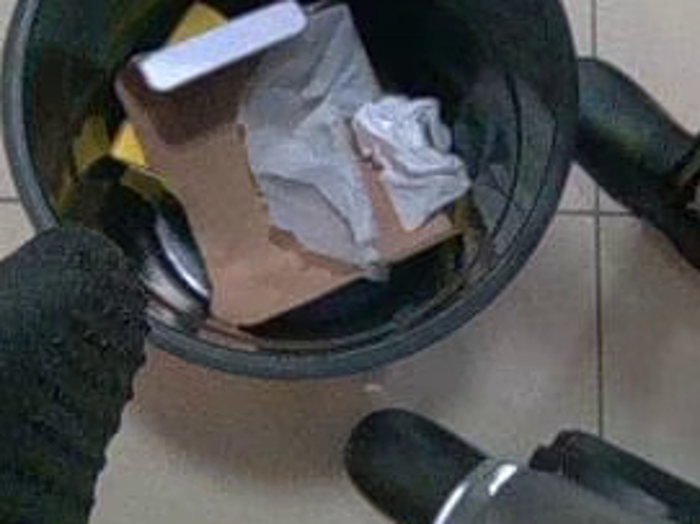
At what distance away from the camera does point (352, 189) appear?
1.927 feet

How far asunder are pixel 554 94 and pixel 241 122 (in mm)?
192

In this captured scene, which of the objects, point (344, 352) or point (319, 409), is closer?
point (344, 352)

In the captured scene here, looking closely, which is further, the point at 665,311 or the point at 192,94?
the point at 665,311

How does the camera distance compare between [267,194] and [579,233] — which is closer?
[267,194]

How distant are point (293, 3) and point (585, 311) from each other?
287 mm

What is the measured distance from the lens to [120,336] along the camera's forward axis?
101 mm

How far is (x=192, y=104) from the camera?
58.1 cm

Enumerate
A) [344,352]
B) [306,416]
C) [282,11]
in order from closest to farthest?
1. [344,352]
2. [282,11]
3. [306,416]

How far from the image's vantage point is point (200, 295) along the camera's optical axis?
613 millimetres

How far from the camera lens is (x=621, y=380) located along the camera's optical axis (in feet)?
2.26

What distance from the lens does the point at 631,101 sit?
67.4 cm

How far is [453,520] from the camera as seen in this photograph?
0.38m

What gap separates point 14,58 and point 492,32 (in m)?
0.23

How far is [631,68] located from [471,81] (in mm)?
182

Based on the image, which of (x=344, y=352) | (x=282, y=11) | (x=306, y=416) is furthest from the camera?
(x=306, y=416)

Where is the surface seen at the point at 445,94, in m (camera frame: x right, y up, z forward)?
(0.056, 0.097, 0.610)

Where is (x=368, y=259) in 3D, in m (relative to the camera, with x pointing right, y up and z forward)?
(0.011, 0.001, 0.589)

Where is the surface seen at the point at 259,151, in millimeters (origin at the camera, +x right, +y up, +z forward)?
(-50, 62, 588)

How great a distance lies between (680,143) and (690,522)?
1.321 ft

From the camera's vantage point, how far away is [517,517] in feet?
1.09

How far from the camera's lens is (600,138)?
2.214 ft
